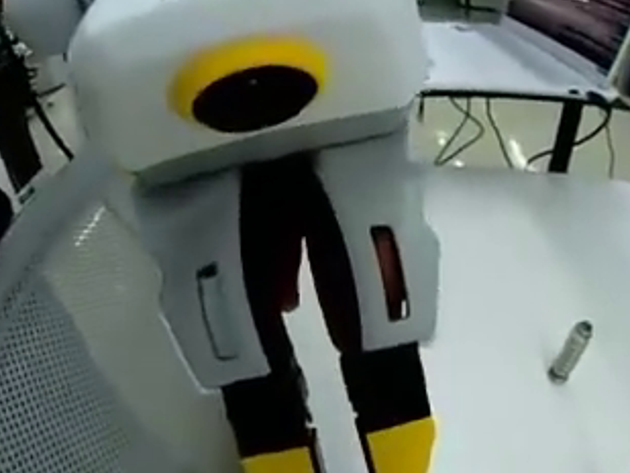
Pixel (508,111) sits 2822 millimetres from the camera.
Pixel (331,435) sits 256 millimetres from the camera.
Pixel (337,406) sits 273 millimetres from the camera.
Pixel (41,327) sits 206 millimetres from the camera.
Pixel (620,278) sits 359 millimetres from the camera.
